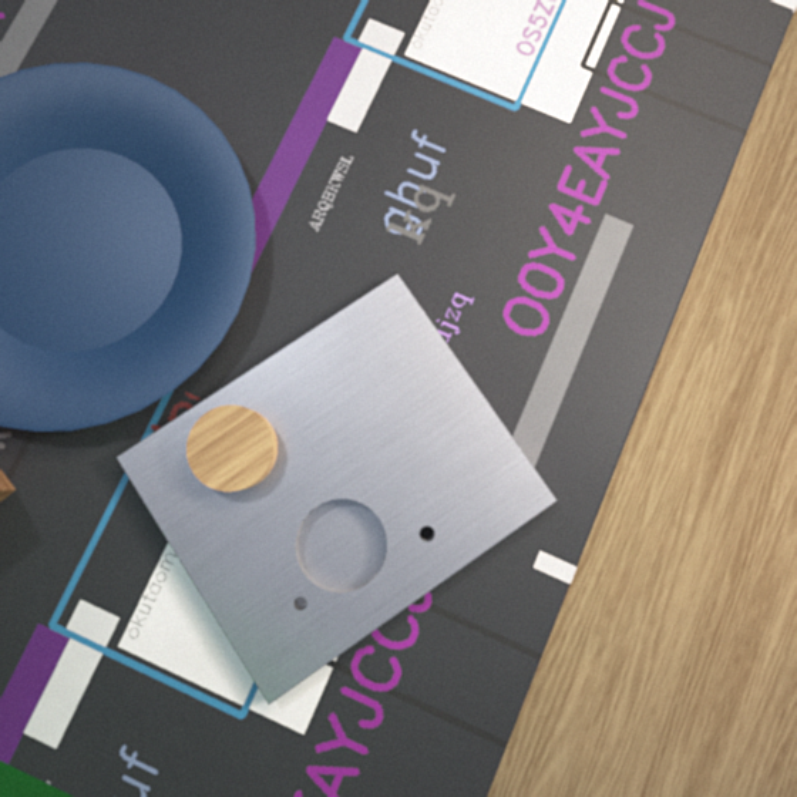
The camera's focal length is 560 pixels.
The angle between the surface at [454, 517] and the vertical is 90°.
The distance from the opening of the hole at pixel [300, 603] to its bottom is 0.8 centimetres.
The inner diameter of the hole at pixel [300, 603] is 0.7 centimetres.
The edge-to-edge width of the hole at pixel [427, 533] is 0.9 centimetres.
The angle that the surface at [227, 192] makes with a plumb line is 77°.
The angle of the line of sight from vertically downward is 7°.
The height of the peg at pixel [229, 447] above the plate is 1.2 centimetres.
